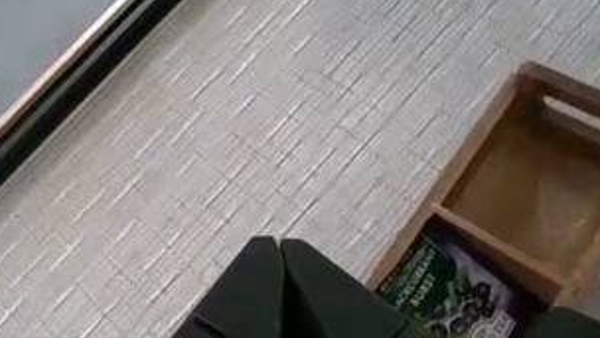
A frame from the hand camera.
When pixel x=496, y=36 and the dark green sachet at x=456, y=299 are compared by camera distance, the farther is pixel x=496, y=36.
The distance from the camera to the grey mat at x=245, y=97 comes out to 414mm.
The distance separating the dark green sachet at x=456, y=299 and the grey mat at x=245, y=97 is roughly 190mm.
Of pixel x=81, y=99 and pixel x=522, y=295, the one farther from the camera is pixel x=81, y=99.
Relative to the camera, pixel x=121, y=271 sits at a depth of 382mm.
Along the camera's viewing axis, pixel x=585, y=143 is 340mm out.
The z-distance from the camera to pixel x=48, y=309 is 380mm.
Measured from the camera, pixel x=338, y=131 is 393mm away.
